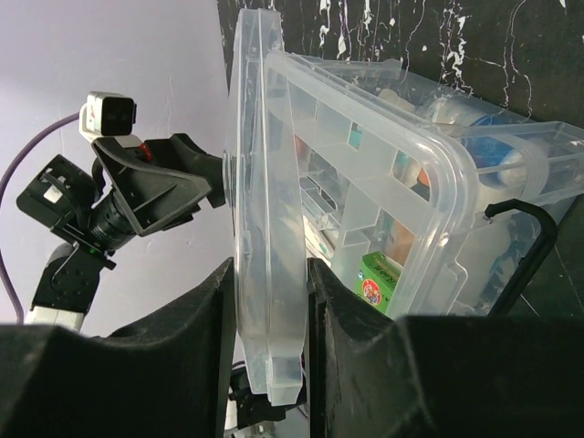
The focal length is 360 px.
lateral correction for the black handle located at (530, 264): 5.1 in right
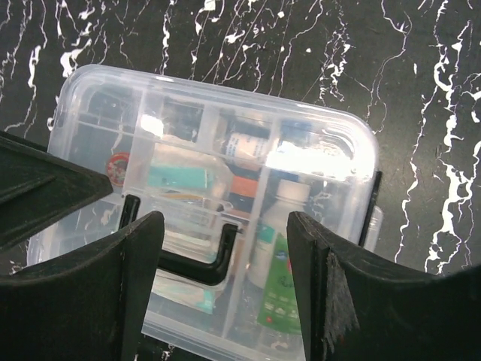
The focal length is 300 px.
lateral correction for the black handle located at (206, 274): 0.5 in left
